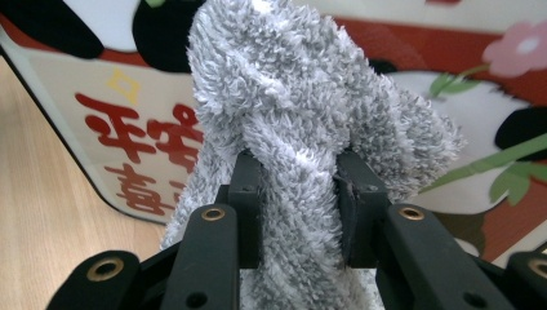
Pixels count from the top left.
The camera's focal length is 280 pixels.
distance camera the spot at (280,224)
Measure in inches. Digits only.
3.4

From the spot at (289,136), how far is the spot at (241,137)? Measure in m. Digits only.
0.017

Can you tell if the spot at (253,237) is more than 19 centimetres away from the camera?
No.

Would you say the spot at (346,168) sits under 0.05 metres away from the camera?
No.

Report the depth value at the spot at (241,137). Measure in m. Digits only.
0.094

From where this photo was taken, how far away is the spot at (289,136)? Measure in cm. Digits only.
8.7

